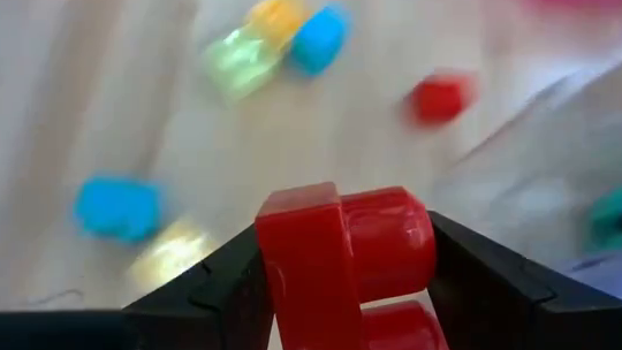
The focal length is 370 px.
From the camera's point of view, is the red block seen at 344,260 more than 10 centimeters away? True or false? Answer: false
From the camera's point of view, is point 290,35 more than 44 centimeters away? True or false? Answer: false
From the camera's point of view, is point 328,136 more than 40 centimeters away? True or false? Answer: false
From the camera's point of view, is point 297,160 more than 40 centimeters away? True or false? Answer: false
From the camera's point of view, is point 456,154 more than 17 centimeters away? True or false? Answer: true
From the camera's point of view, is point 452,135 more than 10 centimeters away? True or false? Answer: true
